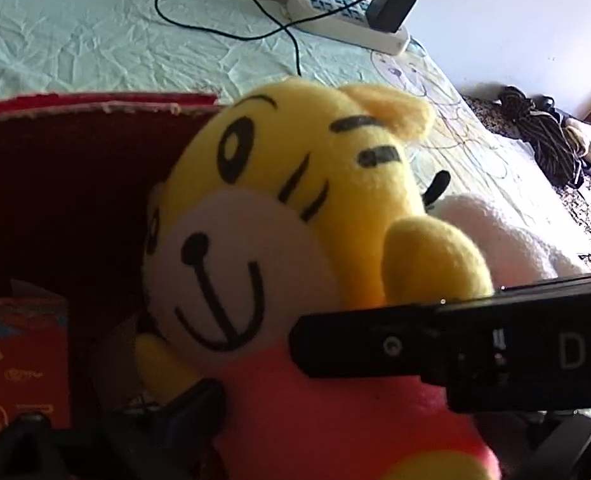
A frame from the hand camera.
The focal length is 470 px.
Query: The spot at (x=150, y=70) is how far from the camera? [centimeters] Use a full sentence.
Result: The spot at (x=150, y=70) has a depth from the camera of 40.8cm.
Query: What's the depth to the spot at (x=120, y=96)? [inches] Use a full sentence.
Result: The depth of the spot at (x=120, y=96) is 6.9in.
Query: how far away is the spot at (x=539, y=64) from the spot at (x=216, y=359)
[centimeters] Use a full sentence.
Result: The straight-line distance between the spot at (x=216, y=359) and the spot at (x=539, y=64) is 111.8cm.
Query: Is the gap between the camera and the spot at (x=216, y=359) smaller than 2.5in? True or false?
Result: False.
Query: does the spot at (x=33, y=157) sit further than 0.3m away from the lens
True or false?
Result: False.
